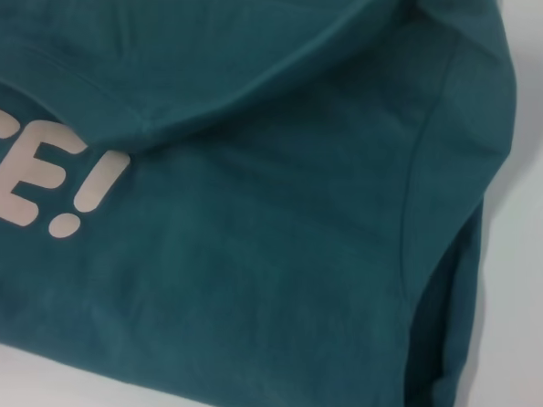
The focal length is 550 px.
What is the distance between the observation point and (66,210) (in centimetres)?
25.2

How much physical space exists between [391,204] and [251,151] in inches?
2.66

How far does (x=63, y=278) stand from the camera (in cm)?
23.7

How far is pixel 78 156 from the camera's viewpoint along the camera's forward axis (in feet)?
0.868

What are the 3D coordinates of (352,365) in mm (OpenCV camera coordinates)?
(30, 60, 206)

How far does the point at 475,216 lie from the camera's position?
0.231 meters

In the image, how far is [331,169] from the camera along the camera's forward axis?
241 mm

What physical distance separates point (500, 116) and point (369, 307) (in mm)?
92

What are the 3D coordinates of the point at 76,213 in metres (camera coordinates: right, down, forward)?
(-0.088, 0.005, 0.251)

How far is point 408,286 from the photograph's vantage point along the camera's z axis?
8.44 inches

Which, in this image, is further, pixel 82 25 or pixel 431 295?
pixel 82 25

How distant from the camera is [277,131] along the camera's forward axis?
0.252 meters

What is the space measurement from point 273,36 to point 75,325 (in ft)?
0.501

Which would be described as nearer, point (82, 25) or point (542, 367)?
point (542, 367)

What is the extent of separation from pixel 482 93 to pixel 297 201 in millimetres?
86

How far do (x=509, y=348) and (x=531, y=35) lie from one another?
16.0 centimetres

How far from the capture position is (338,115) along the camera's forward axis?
0.247 meters

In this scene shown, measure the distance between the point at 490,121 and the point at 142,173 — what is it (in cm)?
15.2

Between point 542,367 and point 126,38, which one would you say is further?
point 126,38

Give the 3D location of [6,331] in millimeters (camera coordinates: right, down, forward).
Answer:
(-109, 53, 231)

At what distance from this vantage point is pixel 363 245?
0.225 metres
